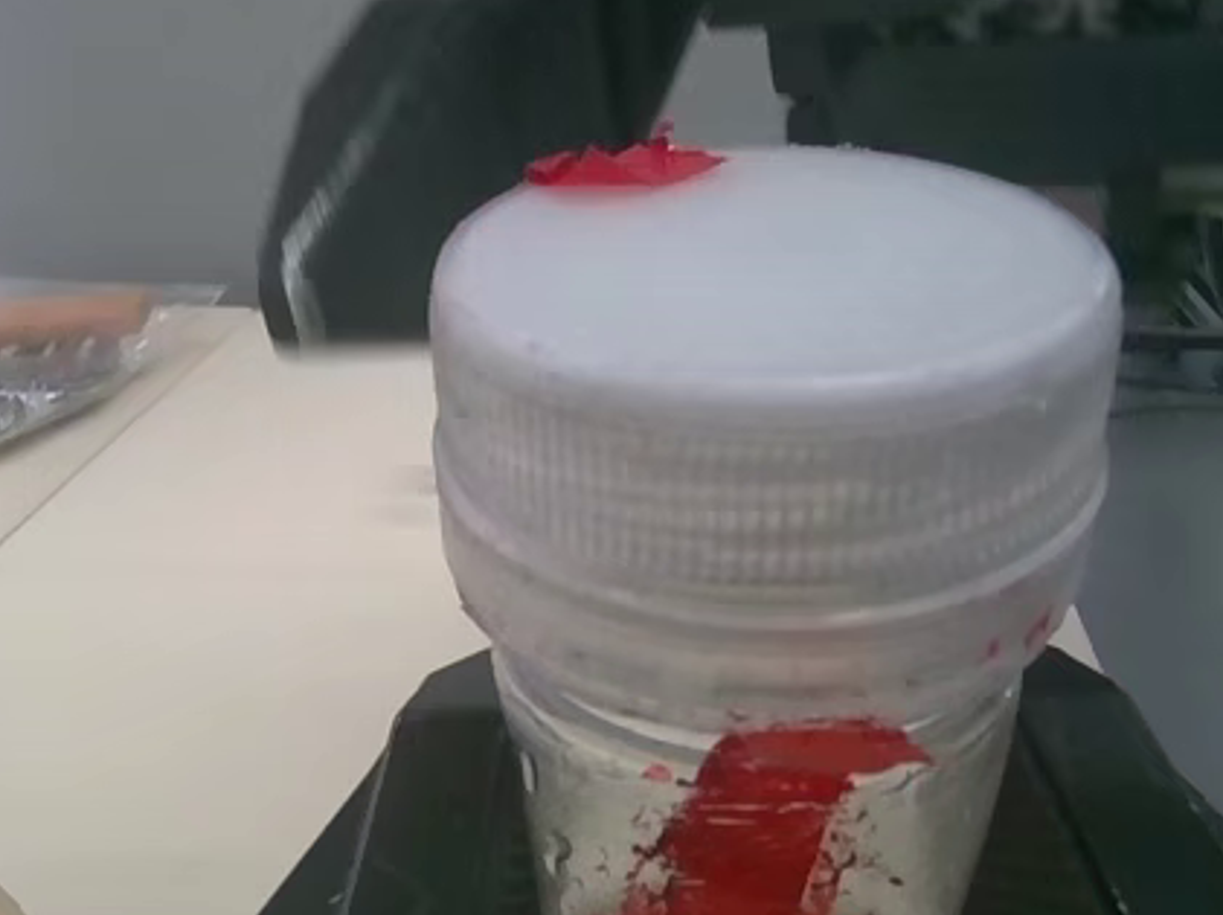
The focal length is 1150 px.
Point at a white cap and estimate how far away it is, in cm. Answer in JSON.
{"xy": [774, 428], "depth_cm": 5.0}
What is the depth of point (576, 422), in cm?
5.3
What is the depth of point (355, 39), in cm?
8.4
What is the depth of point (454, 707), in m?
0.073
